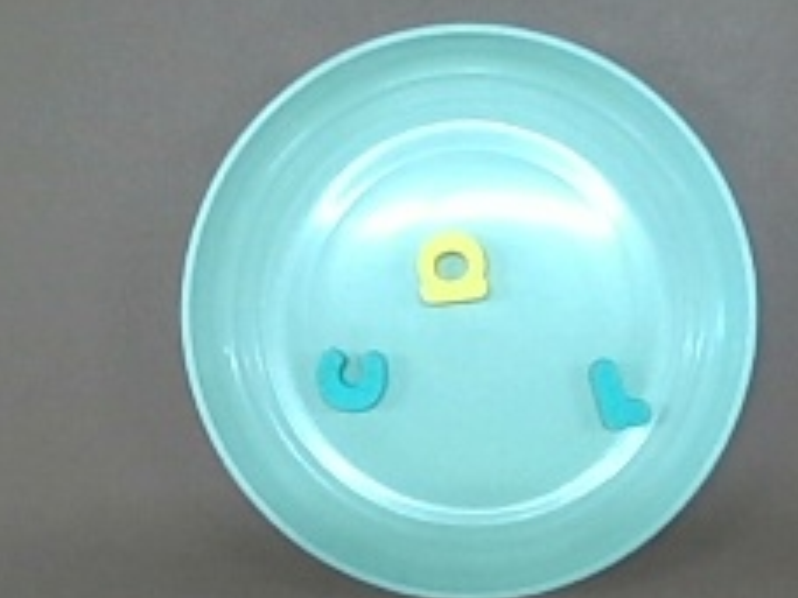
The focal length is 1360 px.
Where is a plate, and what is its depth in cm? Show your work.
Location: (470, 292)
Edges: (183, 312), (754, 312)
Span in pixels = 754 - 183 = 571 px
True span ≈ 19.7 cm
Depth = focal length · true span / span in pixels = 1360 · 19.7 / 571 = 46.9 cm
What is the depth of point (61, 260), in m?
0.492
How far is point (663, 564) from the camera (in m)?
0.498
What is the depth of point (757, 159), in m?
0.484
